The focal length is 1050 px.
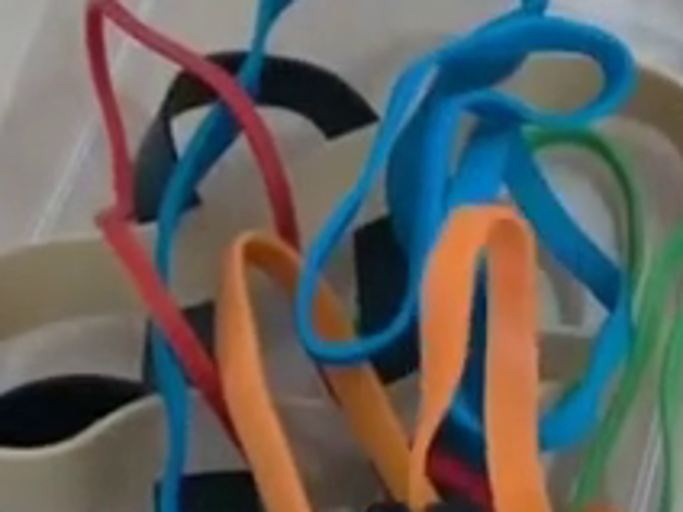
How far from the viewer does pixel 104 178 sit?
0.201 meters

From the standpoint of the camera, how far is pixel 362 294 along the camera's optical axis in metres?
0.152

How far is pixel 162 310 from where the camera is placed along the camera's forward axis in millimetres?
148

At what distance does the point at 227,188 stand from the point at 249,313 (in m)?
0.046

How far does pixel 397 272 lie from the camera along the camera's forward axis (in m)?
0.150

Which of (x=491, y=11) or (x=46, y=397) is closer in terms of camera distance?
(x=46, y=397)

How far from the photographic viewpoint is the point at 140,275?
156 mm

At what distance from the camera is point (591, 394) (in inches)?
6.52

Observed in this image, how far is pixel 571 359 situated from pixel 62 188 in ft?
0.329

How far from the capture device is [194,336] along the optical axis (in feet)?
0.475

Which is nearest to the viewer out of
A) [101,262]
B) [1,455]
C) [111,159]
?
[1,455]

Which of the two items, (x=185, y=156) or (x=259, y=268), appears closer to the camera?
(x=259, y=268)

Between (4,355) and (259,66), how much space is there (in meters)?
0.068

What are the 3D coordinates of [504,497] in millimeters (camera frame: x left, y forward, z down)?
(-18, 117, 28)

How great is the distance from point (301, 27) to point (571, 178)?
0.205 ft

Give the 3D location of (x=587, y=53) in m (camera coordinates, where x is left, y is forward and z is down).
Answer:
(-0.040, 0.176, -0.033)

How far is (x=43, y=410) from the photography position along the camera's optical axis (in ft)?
0.525

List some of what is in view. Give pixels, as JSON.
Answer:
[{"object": "orange band", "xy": [384, 439]}]
